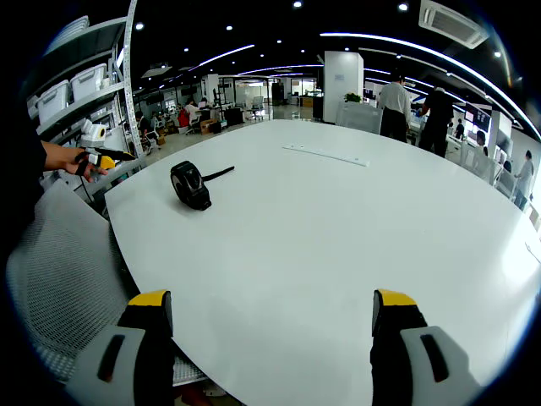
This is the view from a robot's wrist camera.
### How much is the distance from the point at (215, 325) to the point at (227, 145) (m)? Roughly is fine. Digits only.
0.67

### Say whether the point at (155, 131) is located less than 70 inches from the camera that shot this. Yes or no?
no

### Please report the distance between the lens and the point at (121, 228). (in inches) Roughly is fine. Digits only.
11

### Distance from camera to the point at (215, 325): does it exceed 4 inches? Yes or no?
yes

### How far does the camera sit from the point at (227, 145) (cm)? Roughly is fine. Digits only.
69

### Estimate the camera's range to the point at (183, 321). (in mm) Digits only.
158

